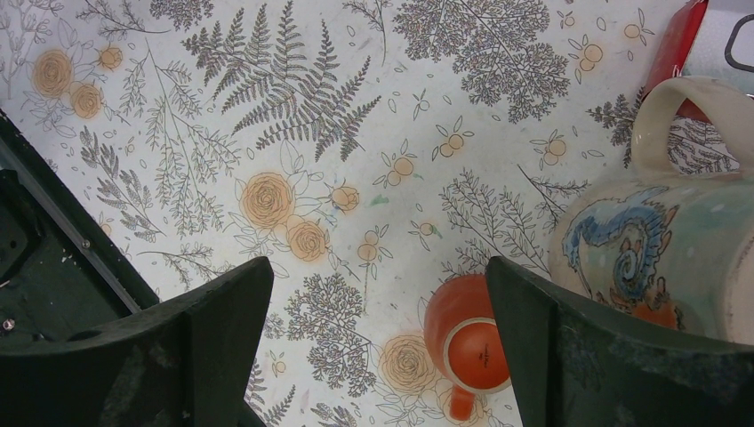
Query: Is it accurate to tell a viewer of this photo that the orange mug seen at (x=461, y=337) sits on the right side of the teal mug seen at (x=653, y=253)?
Result: no
Query: Would moving the gripper rightward in the image take it from the teal mug seen at (x=653, y=253) toward the orange mug seen at (x=461, y=337)?
Result: no
Query: In a top-to-bottom list of what's in the photo, would the orange mug seen at (x=461, y=337) be placed after the teal mug seen at (x=653, y=253)?
Result: yes
Query: Does reaching the teal mug seen at (x=653, y=253) with the camera take a longer move than reaching the orange mug seen at (x=461, y=337)?
Result: no
Query: Suppose a depth sensor's output is colored so far things are bright and near things are dark. Which of the teal mug seen at (x=653, y=253) or the orange mug seen at (x=461, y=337) shows up brighter?
Result: the orange mug
